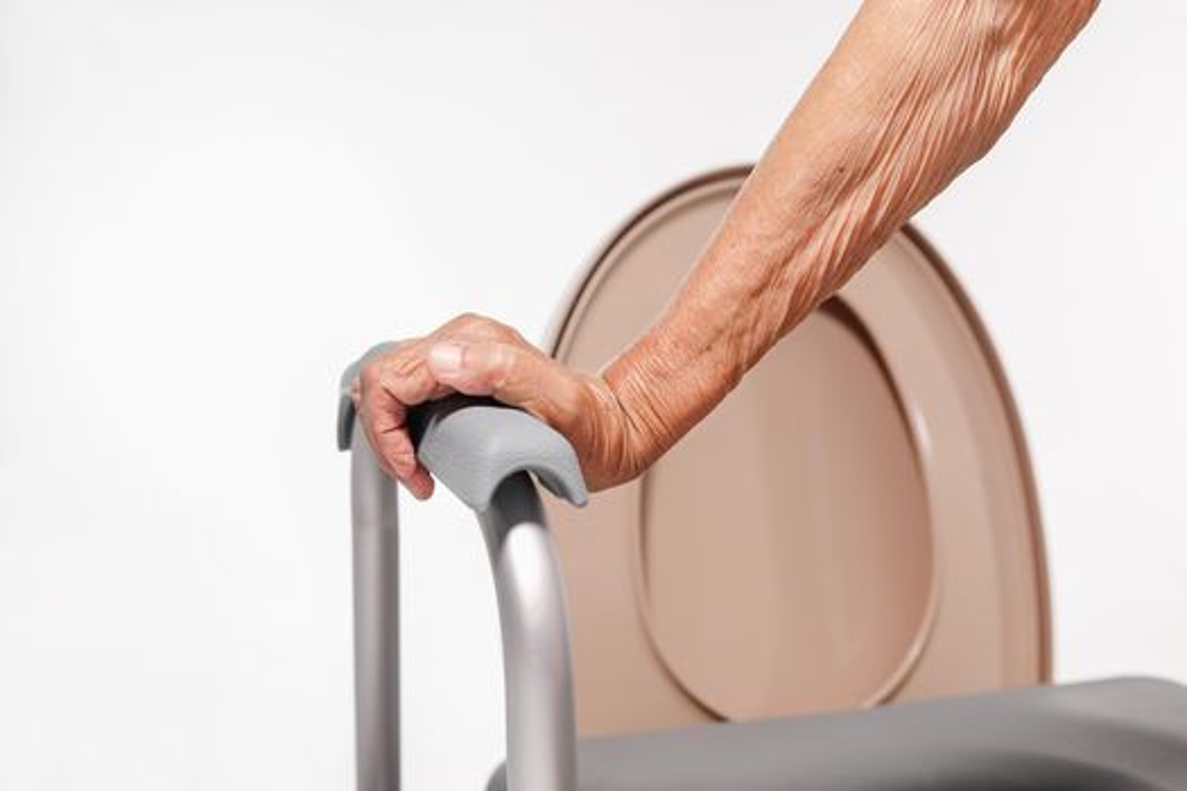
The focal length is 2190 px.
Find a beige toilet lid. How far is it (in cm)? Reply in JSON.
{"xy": [803, 505], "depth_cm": 164.8}
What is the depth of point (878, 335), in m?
1.618
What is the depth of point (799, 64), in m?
1.636
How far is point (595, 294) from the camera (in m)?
1.463
